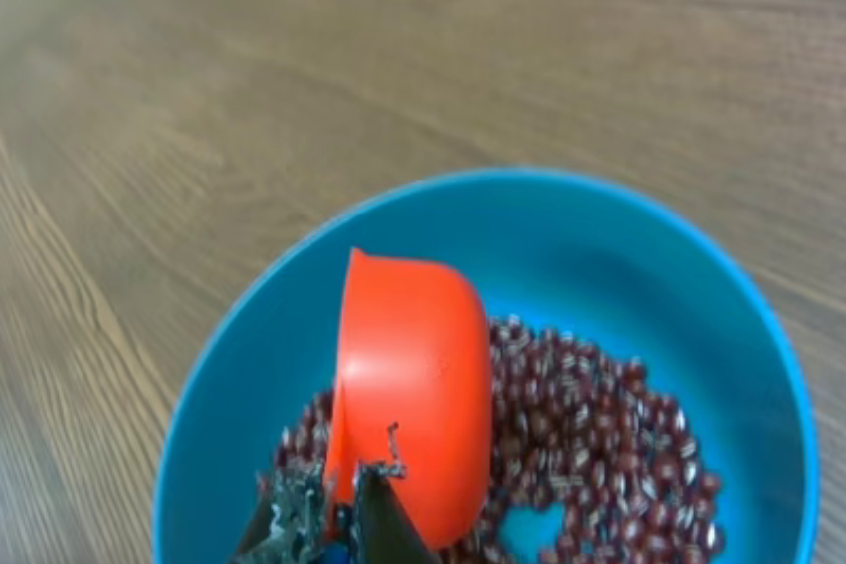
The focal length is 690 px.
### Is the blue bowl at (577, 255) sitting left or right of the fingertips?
Right.

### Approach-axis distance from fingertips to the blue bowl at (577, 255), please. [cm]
12.5 cm.

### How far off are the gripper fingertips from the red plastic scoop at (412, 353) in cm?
3.7 cm.

